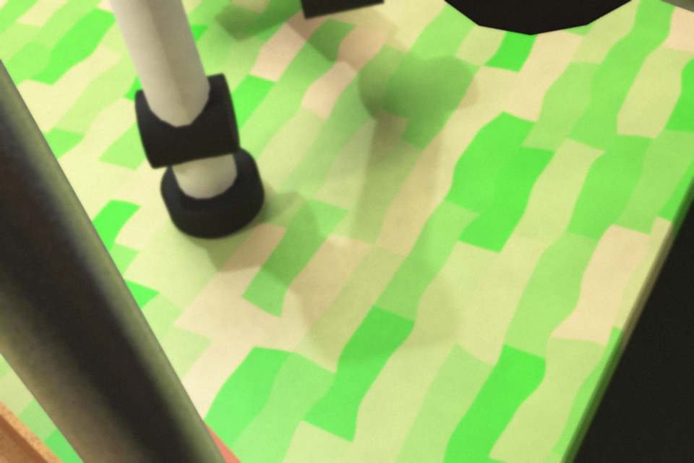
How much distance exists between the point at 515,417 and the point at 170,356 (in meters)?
0.265

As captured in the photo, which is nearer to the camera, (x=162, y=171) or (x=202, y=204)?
(x=202, y=204)

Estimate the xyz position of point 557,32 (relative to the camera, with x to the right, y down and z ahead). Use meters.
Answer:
(0.190, -0.181, 1.034)

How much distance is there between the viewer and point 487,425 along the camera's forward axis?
79.2 centimetres

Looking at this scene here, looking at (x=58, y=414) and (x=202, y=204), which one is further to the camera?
(x=202, y=204)

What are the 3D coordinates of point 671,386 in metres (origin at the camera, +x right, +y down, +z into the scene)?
(0.417, 0.199, 1.465)

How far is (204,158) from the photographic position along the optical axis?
0.879m

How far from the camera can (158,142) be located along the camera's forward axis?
85.8 centimetres

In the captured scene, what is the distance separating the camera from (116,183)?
99.3cm

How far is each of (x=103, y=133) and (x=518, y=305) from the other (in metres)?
0.420

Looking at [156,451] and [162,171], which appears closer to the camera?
[156,451]

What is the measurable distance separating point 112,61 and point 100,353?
757 millimetres

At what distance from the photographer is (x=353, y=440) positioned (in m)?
0.799

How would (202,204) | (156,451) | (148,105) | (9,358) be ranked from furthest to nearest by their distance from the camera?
1. (202,204)
2. (148,105)
3. (156,451)
4. (9,358)

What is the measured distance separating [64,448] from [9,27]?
1.666 feet

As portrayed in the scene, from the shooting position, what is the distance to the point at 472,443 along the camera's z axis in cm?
78.5

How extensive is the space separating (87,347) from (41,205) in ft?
0.206

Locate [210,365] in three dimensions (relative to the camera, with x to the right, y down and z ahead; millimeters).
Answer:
(-103, 101, 857)

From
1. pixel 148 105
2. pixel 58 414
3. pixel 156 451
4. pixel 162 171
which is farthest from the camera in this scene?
pixel 162 171

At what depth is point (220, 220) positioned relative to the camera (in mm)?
916

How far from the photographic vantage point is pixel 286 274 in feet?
2.959

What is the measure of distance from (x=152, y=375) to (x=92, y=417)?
2.6 centimetres

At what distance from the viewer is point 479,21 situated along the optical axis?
283mm
